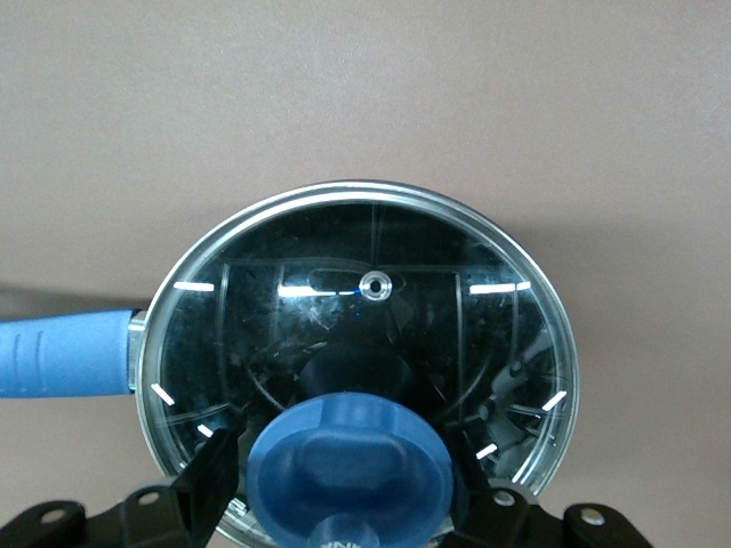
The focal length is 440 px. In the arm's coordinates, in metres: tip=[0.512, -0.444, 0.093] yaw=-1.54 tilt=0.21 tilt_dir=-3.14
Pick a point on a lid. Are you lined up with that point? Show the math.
Lid: at (382, 290)
Going straight down, the gripper lands at: (341, 446)
Gap right in the image ≈ 0.016 m
Gap up in the image ≈ 0.058 m
Image right, in the arm's axes = (cos(yaw), sin(yaw)) = (cos(-1.54), sin(-1.54)) = (0.031, -1.000)
Image up, in the arm's axes = (-sin(yaw), cos(yaw)) = (1.000, 0.031)
Move = gap right × image right + gap up × image up = 0.016 × (0.031, -1.000) + 0.058 × (1.000, 0.031) = (0.058, -0.014) m
New position = tip + move = (0.512, -0.444) + (0.058, -0.014) = (0.570, -0.458) m
Length of the move = √(0.058² + (-0.014)²) = 0.060 m
Lined up (within 0.02 m)? 0.060 ≥ 0.02, so no
